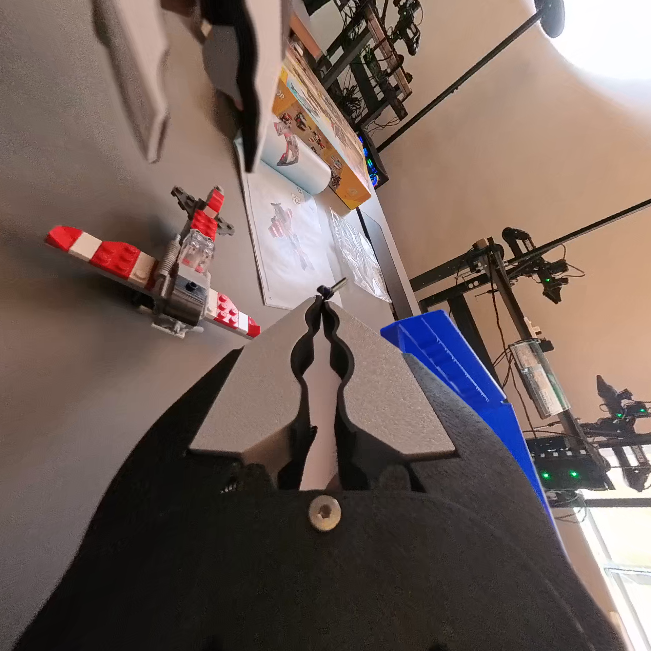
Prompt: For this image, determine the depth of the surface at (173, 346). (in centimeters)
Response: 16.6 centimeters

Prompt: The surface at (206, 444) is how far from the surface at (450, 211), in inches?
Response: 118.4 inches

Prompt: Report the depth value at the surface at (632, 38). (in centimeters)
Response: 188.5 centimeters

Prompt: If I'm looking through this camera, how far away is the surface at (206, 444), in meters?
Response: 0.065 meters

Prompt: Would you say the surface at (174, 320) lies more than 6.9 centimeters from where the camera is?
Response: yes

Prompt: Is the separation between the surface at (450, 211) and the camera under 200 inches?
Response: yes

